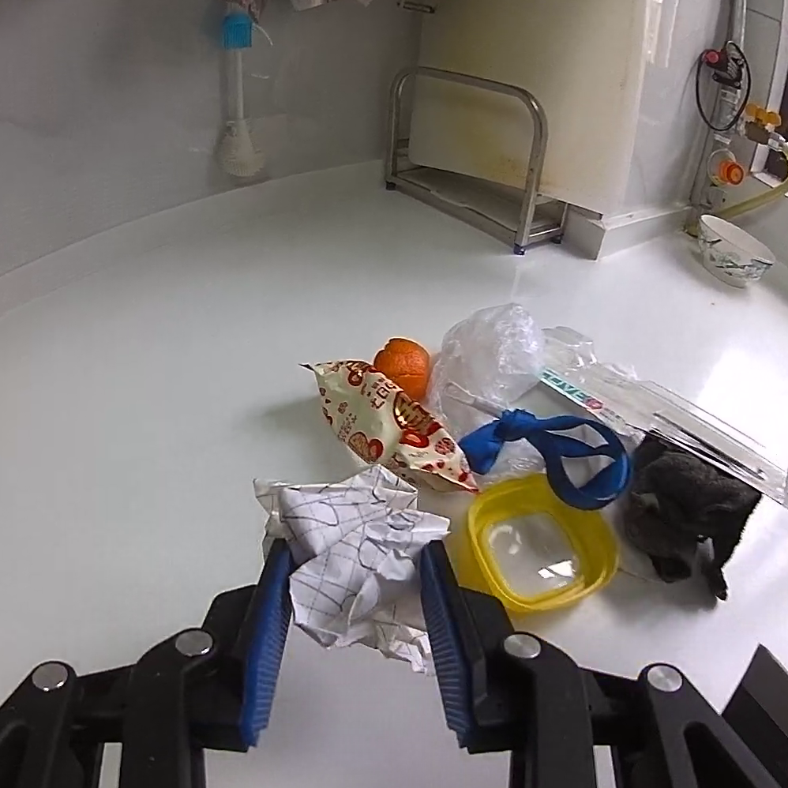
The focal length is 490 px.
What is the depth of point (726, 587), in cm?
19.6
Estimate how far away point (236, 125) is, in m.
0.405
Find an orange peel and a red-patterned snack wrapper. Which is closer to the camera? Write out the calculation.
Orange peel: at (403, 367), depth ≈ 26.8 cm
Red-patterned snack wrapper: at (398, 426), depth ≈ 23.5 cm
Comparison: 23.5 < 26.8
Answer: red-patterned snack wrapper
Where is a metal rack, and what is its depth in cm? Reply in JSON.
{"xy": [477, 154], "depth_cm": 43.4}
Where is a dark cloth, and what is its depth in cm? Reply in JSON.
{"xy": [686, 519], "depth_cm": 19.6}
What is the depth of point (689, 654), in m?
0.185
